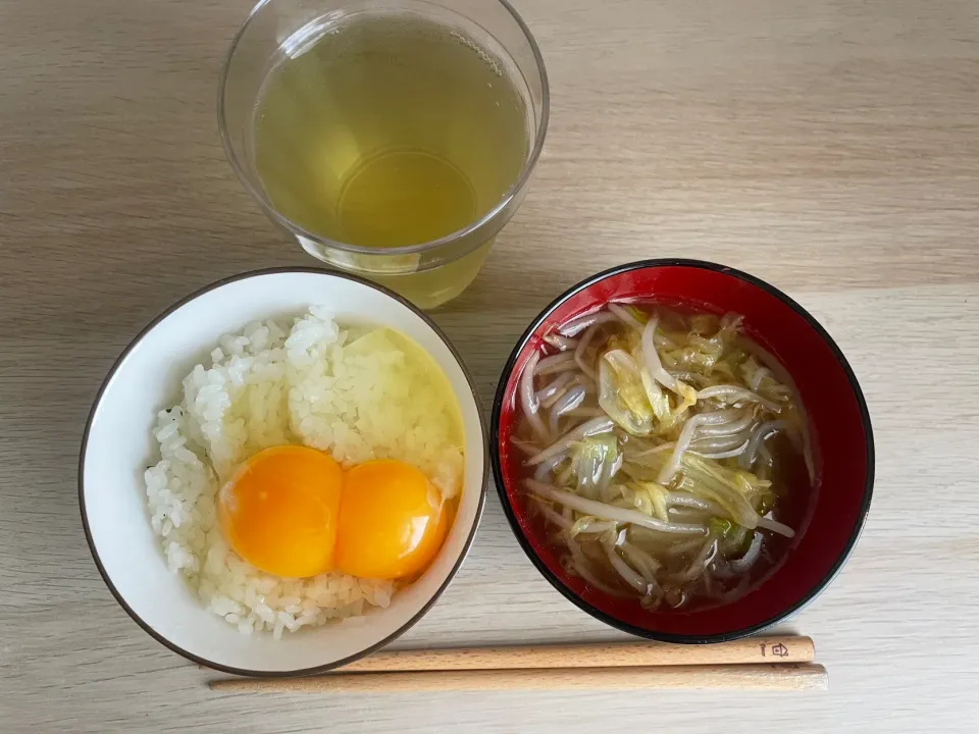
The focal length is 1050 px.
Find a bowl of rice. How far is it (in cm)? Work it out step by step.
Pixel: (253, 409)
Edge pixels: (143, 626), (403, 302)
Span in the image = √((403 - 143)² + (626 - 302)²) = 415 px
True span ≈ 13.3 cm
Depth = focal length · true span / span in the image = 1050 · 13.3 / 415 = 33.7 cm
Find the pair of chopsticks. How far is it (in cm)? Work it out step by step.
Pixel: (572, 667)
Edge pixels: (215, 682), (822, 667)
Span in the image = √((822 - 215)² + (682 - 667)²) = 607 px
True span ≈ 20.0 cm
Depth = focal length · true span / span in the image = 1050 · 20.0 / 607 = 34.6 cm
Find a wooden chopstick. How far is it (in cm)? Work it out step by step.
Pixel: (552, 678)
Edge pixels: (215, 683), (827, 678)
Span in the image = √((827 - 215)² + (683 - 678)²) = 612 px
True span ≈ 20.1 cm
Depth = focal length · true span / span in the image = 1050 · 20.1 / 612 = 34.5 cm
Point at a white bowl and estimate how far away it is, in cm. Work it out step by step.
Pixel: (137, 449)
Edge pixels: (198, 660), (296, 268)
Span in the image = √((296 - 198)² + (660 - 268)²) = 404 px
True span ≈ 12.4 cm
Depth = focal length · true span / span in the image = 1050 · 12.4 / 404 = 32.2 cm
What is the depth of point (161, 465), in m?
0.336
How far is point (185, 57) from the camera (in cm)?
38.6
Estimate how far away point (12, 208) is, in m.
0.376
